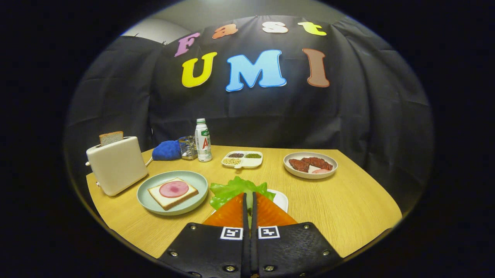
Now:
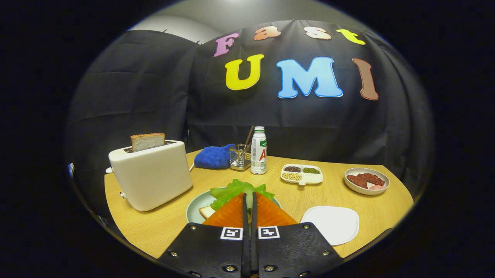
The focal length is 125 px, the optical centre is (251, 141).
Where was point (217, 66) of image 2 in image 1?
[176, 65]
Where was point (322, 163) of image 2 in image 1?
[267, 149]
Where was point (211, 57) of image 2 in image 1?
[172, 57]
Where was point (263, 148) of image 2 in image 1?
[205, 137]
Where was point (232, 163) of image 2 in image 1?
[184, 153]
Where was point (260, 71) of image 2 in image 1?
[212, 68]
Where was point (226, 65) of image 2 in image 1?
[183, 64]
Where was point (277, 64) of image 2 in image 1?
[228, 60]
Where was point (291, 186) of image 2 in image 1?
[230, 170]
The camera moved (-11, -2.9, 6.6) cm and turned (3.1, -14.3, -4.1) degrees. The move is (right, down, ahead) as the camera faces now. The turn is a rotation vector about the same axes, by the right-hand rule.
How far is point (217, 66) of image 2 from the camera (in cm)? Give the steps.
Same point in image 1: (176, 65)
Lens distortion: too large to triangulate
Depth by eye ≈ 81.0 cm
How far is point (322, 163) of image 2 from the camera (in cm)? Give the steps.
Same point in image 1: (267, 149)
Lens distortion: too large to triangulate
Depth by eye ≈ 55.0 cm
